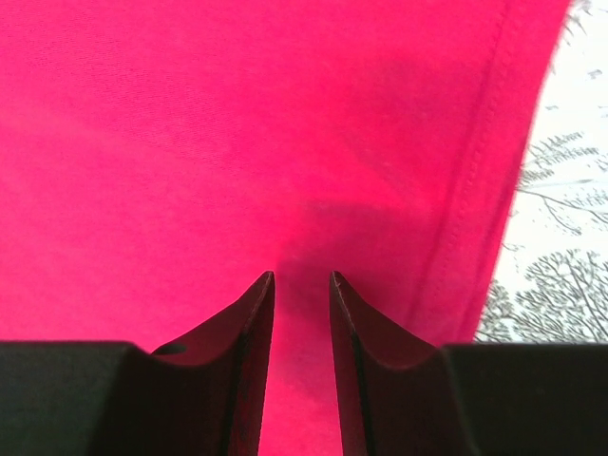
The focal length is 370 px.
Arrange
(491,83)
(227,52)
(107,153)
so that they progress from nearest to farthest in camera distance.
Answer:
(491,83)
(227,52)
(107,153)

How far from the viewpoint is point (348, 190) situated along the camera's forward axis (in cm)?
14.1

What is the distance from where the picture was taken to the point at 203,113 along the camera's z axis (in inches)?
5.82

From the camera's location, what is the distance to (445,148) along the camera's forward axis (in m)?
0.13

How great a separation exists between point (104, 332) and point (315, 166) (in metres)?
0.15

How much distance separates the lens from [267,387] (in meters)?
0.18

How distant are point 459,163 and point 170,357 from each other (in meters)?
0.11

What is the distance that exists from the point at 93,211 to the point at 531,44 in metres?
0.19

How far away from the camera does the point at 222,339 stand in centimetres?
8.2

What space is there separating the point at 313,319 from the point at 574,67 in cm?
12.8

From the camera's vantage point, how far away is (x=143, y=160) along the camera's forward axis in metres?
0.16

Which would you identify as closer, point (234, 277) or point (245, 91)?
point (245, 91)

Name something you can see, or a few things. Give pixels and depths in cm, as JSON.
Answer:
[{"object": "stitched hem", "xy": [475, 190], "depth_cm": 12.7}]

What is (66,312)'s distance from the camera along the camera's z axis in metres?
0.21

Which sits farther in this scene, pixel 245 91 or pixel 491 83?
pixel 245 91

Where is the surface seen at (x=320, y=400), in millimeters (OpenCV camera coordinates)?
(8, 80, 176)

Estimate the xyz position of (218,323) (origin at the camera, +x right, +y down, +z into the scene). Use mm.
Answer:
(-21, 22, 92)

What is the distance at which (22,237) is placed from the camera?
202 millimetres
